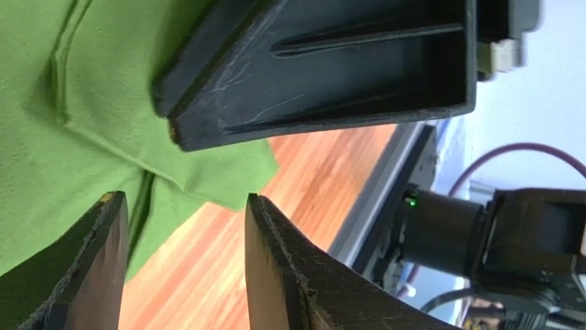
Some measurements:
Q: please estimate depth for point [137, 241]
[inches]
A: 8.5 in
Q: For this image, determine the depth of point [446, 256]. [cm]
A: 50.1 cm
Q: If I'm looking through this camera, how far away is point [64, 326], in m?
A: 0.069 m
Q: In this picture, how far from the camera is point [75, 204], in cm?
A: 18.1 cm
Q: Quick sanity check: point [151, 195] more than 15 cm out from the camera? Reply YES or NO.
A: YES
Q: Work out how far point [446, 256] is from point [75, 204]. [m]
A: 0.375 m
